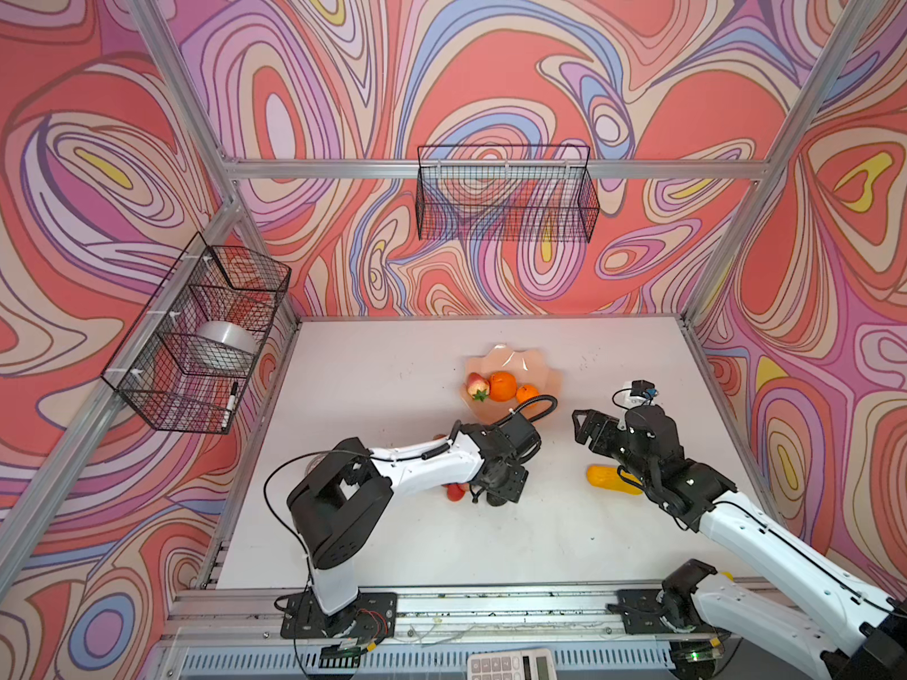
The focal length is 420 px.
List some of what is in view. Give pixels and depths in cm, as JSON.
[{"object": "red yellow fake strawberry", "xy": [477, 386], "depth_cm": 99.0}, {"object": "aluminium front rail", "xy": [541, 615], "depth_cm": 76.0}, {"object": "white calculator", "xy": [506, 660], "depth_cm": 68.7}]
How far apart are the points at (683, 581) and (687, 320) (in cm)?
82.4
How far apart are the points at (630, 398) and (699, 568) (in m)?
0.291
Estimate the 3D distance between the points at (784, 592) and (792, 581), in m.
0.026
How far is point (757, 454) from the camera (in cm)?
99.2
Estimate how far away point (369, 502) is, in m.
0.455
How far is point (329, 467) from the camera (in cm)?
49.3
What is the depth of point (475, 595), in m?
0.781
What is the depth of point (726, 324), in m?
1.113
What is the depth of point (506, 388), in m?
1.008
